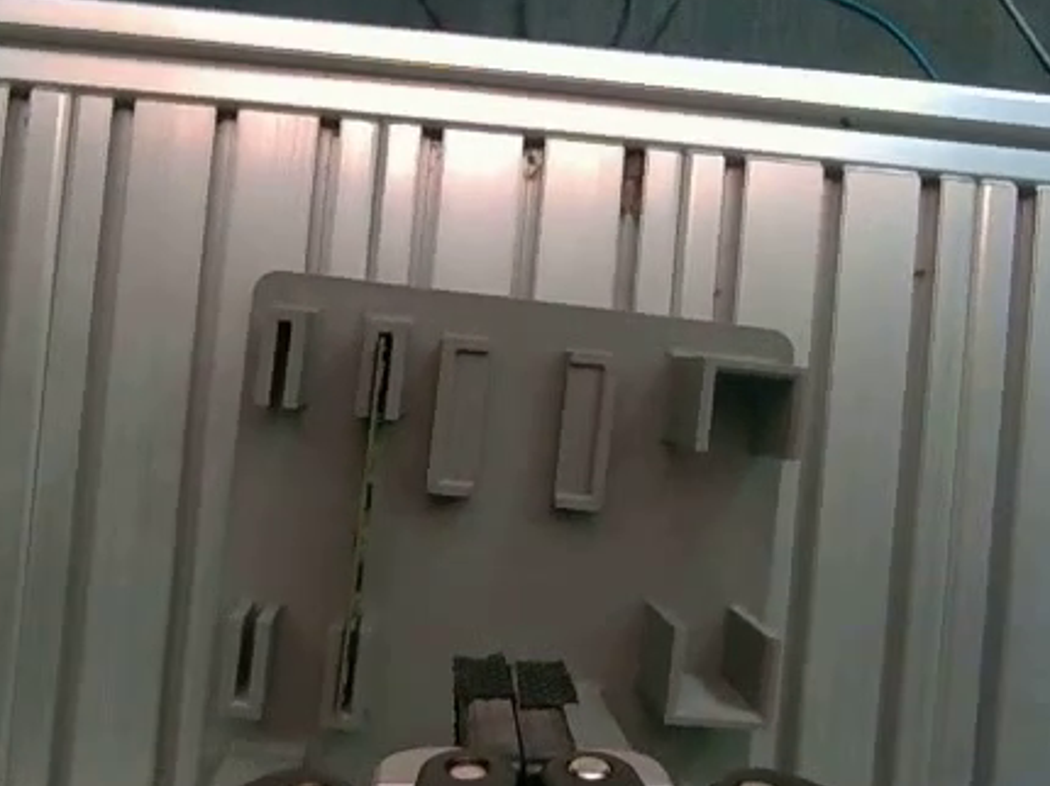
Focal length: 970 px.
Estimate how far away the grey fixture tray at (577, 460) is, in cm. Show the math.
Actual size ≈ 20.4 cm
Edges: (231, 512), (768, 565)
Size in the image = √((768 − 231)² + (565 − 512)²) = 540 px
Distance from the camera = focal length × actual size / size in the image = 970 × 20.4 / 540 = 36.6 cm
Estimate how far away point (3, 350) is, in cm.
36.8
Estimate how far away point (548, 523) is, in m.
0.364
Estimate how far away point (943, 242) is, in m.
0.381
